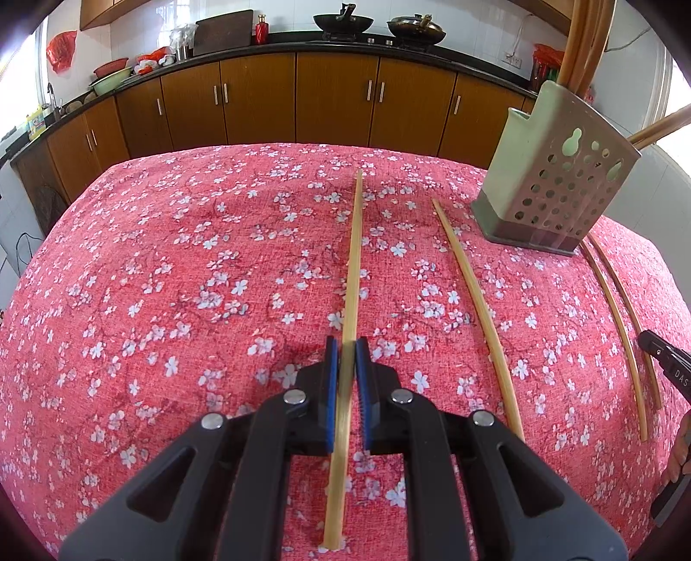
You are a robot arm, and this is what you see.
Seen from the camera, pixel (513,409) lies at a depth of 10.8 centimetres.
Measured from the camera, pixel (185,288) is 14.3 centimetres away.
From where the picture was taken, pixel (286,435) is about 6.2 centimetres away.
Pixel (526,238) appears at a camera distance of 19.6 centimetres.
